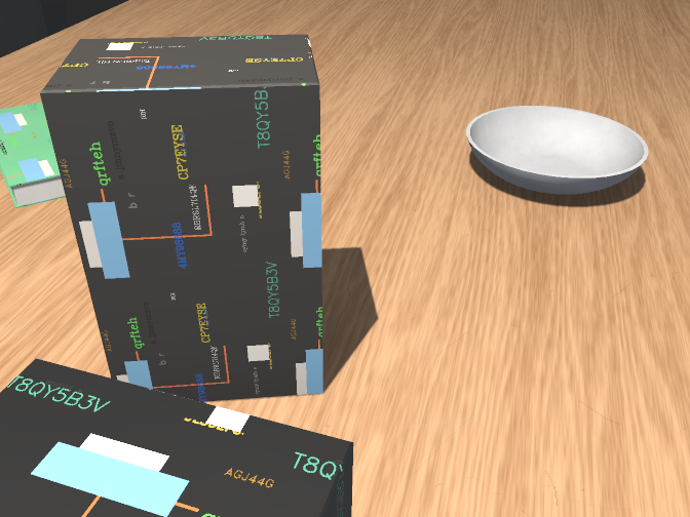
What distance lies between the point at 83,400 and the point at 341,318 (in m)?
0.185

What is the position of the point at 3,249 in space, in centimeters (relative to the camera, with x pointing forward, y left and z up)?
(44.5, 22.5, 0.6)

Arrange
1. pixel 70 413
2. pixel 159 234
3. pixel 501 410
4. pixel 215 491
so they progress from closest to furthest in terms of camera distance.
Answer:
pixel 215 491 < pixel 70 413 < pixel 159 234 < pixel 501 410

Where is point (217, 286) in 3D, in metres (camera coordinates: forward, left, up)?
(0.295, 0.056, -0.012)

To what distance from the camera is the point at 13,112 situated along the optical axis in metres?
0.593

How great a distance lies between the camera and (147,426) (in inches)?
8.53

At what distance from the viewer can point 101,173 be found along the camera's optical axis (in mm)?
260

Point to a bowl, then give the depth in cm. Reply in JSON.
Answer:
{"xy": [556, 148], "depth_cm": 57.2}

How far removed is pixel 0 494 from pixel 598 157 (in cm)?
49.3

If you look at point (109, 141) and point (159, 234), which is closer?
point (109, 141)

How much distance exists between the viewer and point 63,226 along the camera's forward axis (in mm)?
470

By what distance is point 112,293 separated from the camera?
0.291 meters

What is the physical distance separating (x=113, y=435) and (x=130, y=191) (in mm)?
98

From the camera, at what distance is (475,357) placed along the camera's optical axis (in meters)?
0.363

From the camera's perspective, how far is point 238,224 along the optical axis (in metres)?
0.279

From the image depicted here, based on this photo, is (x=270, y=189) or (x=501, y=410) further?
(x=501, y=410)

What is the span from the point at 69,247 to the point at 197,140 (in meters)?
0.233

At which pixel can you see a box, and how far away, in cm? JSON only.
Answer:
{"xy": [197, 208], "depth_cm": 27.3}

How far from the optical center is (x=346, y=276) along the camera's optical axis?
16.68 inches
